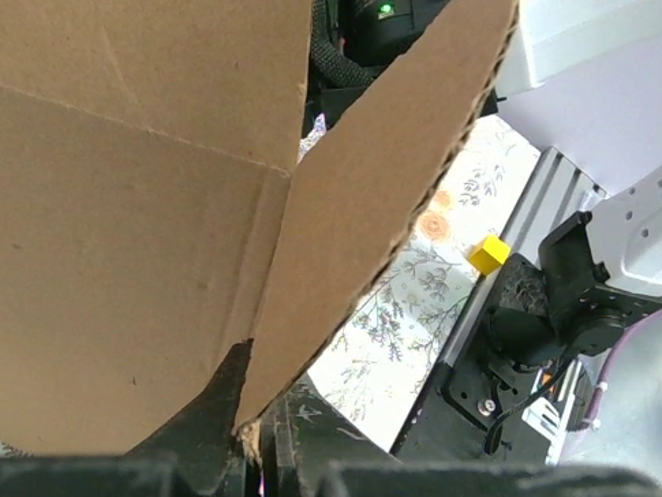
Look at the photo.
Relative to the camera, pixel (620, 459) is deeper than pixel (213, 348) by 16 inches.
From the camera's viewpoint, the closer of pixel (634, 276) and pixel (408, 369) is pixel (634, 276).
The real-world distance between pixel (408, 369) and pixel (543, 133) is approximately 16 inches.
